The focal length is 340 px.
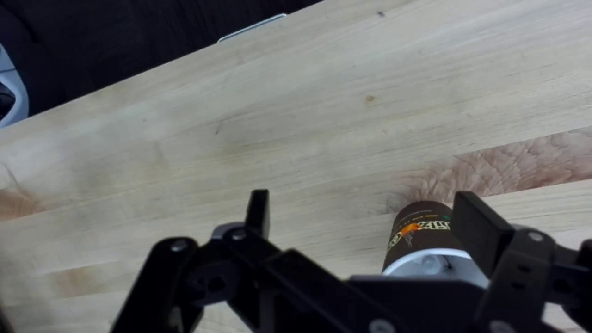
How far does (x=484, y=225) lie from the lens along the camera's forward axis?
0.133 m

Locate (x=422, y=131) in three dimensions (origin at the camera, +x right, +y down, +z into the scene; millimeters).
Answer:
(104, -31, 285)

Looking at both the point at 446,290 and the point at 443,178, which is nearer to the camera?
the point at 446,290

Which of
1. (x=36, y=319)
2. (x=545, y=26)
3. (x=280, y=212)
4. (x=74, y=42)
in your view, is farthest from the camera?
(x=74, y=42)

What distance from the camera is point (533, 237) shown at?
11.4cm

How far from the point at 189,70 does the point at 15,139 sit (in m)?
0.255

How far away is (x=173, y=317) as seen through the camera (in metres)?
0.082

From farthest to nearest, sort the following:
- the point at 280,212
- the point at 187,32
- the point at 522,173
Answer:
the point at 187,32 > the point at 280,212 > the point at 522,173

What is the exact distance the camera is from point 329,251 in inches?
13.54

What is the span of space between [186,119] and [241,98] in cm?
6.5

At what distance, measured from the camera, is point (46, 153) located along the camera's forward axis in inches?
15.63

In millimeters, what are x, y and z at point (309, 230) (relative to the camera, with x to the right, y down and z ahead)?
(11, 63, 342)

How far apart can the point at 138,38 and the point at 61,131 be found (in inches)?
39.30

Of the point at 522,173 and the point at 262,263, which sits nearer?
the point at 262,263

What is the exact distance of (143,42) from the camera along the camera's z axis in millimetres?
1230

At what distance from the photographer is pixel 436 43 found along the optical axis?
0.858 feet

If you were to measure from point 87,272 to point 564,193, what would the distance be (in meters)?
0.531

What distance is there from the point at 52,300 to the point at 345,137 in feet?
1.573

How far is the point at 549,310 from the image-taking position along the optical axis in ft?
1.015

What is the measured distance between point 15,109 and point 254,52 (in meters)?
1.403

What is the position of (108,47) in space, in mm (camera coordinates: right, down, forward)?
(-709, -449, 1274)

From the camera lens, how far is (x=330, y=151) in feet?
1.018

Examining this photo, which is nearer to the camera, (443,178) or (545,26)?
(545,26)
